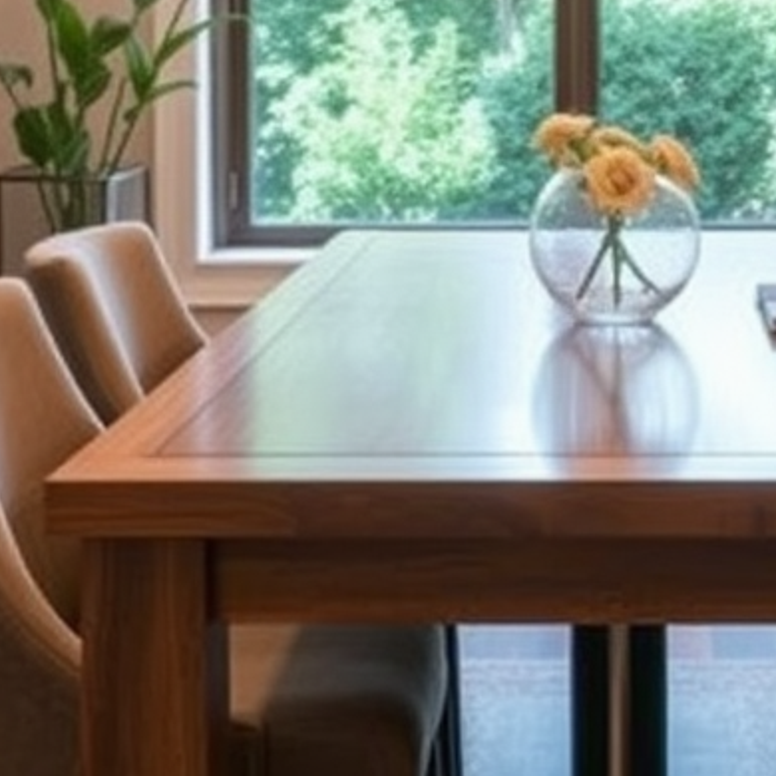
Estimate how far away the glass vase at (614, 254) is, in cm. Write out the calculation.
Opposite edges: (528, 248), (699, 248)
Real span ≈ 21.2 cm
Span in the image = 699 - 528 = 171 px
Focal length ≈ 2080 px
Depth = focal length · real span / span in the image = 2080 · 21.2 / 171 = 257.9 cm
